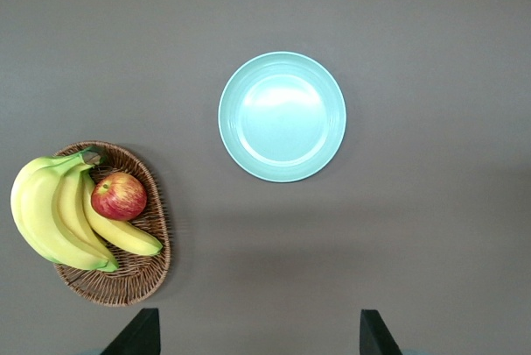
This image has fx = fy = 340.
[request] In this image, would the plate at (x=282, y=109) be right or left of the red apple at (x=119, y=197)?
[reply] right
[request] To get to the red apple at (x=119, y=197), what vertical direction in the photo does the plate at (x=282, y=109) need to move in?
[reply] down
